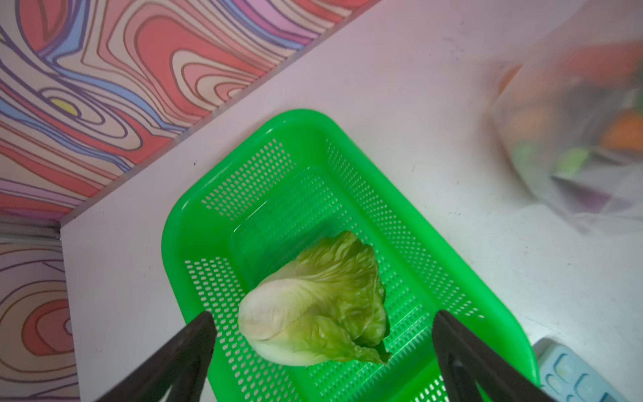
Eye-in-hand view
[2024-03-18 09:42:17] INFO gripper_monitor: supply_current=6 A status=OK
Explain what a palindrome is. A palindrome is a word or phrase that reads the same forwards and backwards, such as "level".
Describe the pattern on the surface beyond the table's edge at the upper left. It has wavy, swirling bands in red, pink, white, blue and other colours.
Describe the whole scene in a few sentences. A green plastic basket holding a pale, leafy vegetable sits on a whitish table, with two dark gripper fingers reaching in from the bottom edge. A blurry translucent bag with colourful contents is at the upper right, and part of a grey object with buttons or keys shows at the lower right. A colourful swirling pattern is visible beyond the table's edge on the left.
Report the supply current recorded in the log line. The recorded supply current is 6 A.
What about the white-green napa cabbage at (313, 306), within 30 centimetres of the jaw tips? Answer yes or no. Yes.
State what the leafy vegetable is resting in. The leafy vegetable is resting in a green plastic basket.
